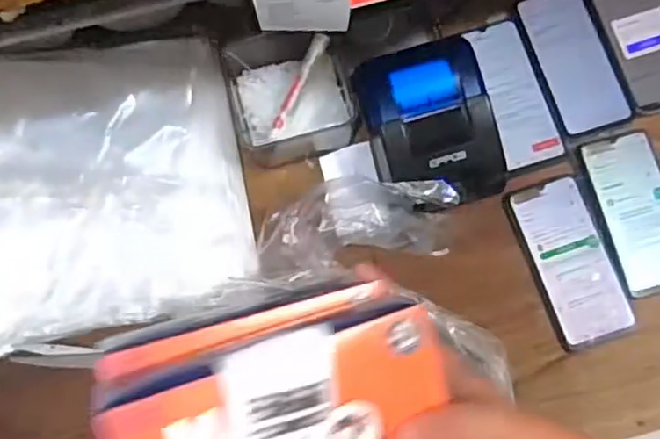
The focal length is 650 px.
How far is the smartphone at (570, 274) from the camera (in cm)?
64.0
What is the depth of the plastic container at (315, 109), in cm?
66.1
